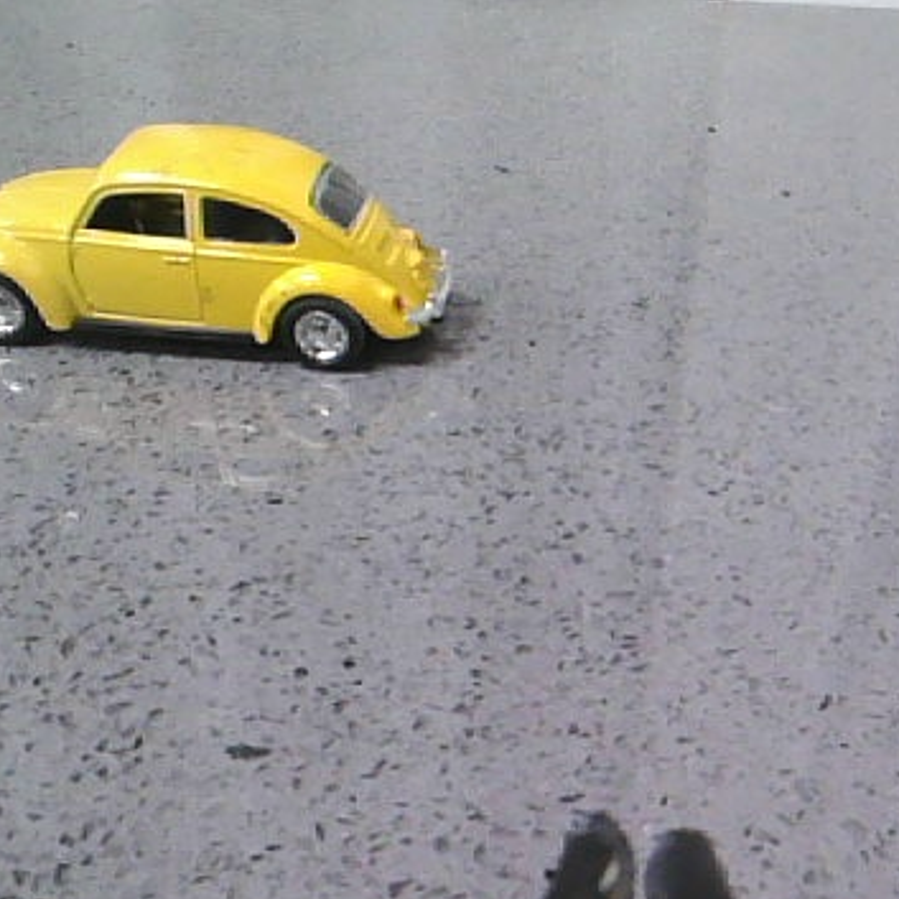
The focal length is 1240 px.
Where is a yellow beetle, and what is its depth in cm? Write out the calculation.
Pixel: (222, 230)
Edge pixels: (181, 329), (197, 126)
Apparent size = sqrt((197 - 181)^2 + (329 - 126)^2) = 204 px
Actual size ≈ 4.5 cm
Distance from the camera = focal length * actual size / apparent size = 1240 * 4.5 / 204 = 27.4 cm
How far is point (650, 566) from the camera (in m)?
0.230
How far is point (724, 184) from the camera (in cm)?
39.6
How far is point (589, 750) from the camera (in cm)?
19.1
